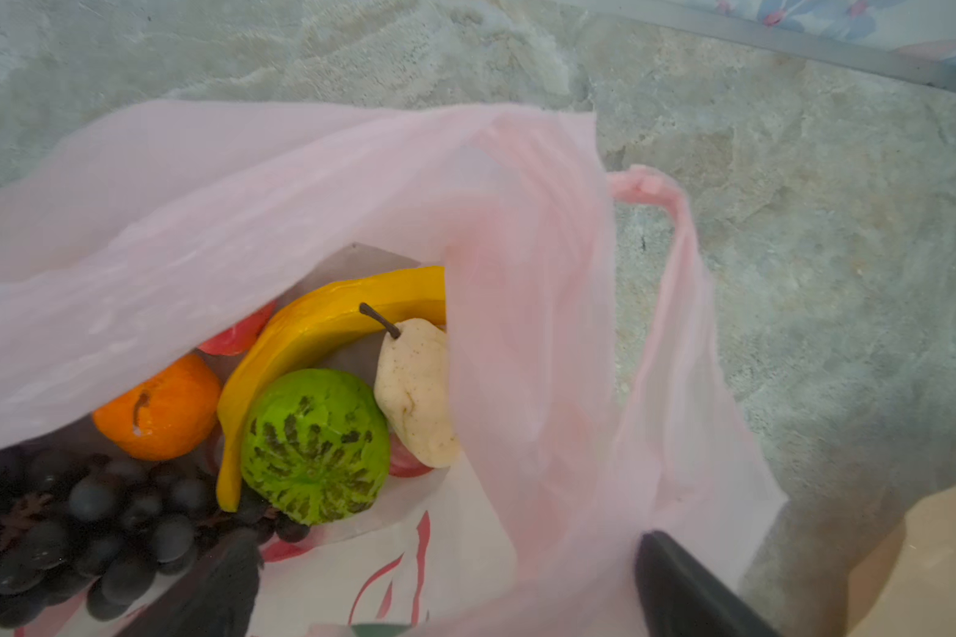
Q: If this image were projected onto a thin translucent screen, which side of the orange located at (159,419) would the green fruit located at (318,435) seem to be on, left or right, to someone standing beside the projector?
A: right
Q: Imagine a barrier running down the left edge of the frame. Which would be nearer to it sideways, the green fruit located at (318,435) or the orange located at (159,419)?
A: the orange
